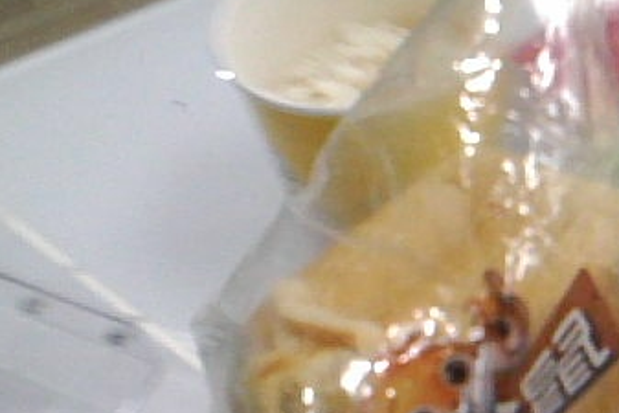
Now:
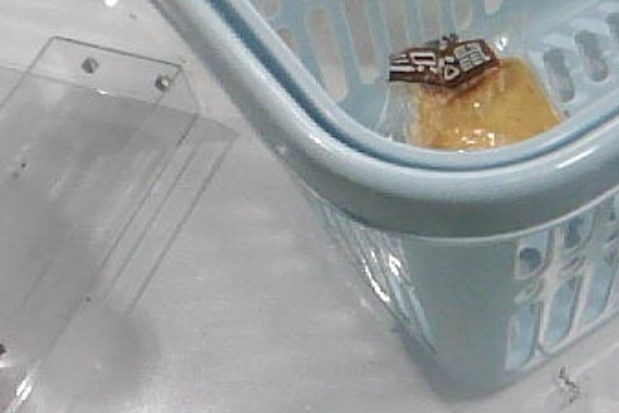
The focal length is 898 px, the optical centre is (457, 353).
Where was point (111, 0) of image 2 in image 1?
hidden
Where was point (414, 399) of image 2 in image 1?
out of view
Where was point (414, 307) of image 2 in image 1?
out of view
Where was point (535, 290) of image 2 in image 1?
out of view
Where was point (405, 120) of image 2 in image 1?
out of view
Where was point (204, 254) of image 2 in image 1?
out of view
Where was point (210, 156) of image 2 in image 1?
out of view
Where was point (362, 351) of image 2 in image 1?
out of view
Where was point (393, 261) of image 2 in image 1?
out of view
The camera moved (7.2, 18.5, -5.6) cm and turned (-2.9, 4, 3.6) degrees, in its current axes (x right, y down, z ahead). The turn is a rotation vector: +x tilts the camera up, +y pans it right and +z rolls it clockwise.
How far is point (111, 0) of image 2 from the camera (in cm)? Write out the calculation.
Same point in image 1: hidden, so can't triangulate
Depth by eye: about 53.3 cm
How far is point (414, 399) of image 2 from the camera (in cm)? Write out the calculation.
Same point in image 1: out of view, so can't triangulate
Depth by eye: about 39.6 cm
